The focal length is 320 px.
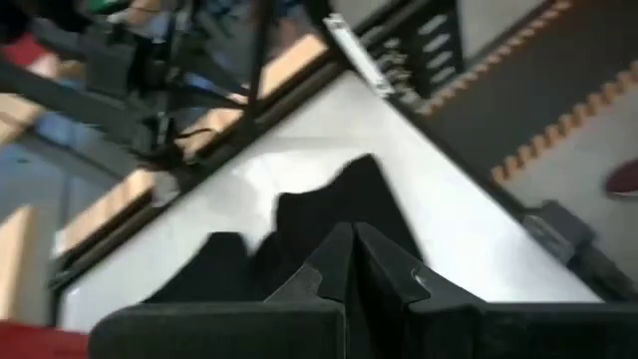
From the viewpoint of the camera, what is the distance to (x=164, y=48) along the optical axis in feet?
1.105

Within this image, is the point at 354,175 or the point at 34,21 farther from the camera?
the point at 354,175

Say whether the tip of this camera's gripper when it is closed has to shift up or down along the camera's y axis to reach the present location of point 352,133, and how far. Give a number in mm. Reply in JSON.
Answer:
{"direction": "up", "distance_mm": 99}

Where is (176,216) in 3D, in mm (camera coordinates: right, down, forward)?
(-273, 64, 607)

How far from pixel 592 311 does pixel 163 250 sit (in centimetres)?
63.7

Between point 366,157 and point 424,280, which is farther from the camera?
point 366,157

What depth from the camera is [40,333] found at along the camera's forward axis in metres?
0.462

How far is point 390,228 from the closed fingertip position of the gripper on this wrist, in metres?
0.312

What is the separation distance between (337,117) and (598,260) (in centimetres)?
39.2

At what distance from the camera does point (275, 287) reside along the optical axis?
0.429m

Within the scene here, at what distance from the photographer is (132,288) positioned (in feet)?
1.852

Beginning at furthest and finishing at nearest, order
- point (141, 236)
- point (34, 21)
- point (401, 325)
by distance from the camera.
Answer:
point (141, 236) > point (34, 21) > point (401, 325)

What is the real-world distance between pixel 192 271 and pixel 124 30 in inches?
13.85

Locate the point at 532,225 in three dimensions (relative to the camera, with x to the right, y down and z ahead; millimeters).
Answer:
(209, 42, 317)

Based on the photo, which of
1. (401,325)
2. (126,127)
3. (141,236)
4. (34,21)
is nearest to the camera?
(401,325)

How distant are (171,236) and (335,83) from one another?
16.18 inches

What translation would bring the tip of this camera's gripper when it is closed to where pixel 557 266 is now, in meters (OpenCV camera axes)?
(0.222, 0.063, 0.204)

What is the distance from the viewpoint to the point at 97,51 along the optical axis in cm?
32.6

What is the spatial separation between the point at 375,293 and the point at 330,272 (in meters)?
0.015

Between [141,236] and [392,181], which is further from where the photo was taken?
[141,236]

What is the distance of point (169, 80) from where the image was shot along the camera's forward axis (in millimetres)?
348

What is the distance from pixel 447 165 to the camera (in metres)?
0.421

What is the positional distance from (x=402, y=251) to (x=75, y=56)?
0.419m

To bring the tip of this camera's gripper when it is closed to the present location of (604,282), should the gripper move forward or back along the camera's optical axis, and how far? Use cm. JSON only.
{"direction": "forward", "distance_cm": 17.2}

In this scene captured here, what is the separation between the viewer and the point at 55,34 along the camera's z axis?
326 mm

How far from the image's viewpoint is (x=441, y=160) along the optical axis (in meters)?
0.428

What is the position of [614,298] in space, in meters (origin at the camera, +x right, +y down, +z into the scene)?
(0.255, 0.101, 0.279)
